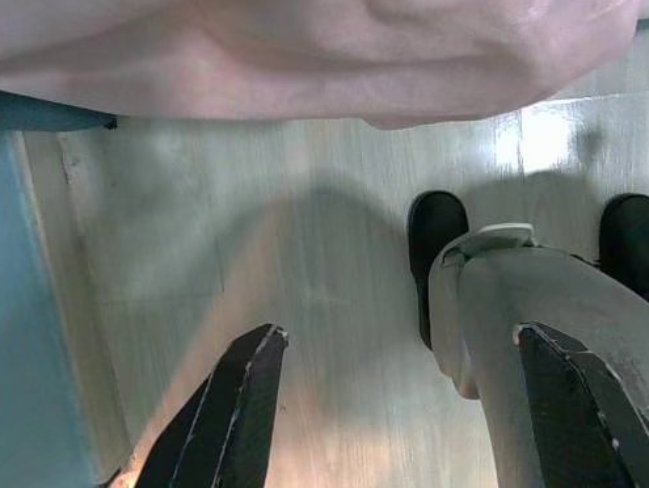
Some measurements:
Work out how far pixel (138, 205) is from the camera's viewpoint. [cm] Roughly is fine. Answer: 64cm
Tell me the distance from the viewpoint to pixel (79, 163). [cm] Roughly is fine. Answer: 64cm
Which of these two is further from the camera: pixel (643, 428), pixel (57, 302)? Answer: pixel (57, 302)
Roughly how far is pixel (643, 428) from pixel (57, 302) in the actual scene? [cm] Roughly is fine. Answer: 64cm
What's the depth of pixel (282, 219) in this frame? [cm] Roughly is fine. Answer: 63cm
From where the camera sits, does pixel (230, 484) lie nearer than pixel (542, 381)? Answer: yes
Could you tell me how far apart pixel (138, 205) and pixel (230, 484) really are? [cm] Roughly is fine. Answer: 61cm
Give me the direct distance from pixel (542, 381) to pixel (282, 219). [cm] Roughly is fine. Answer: 54cm
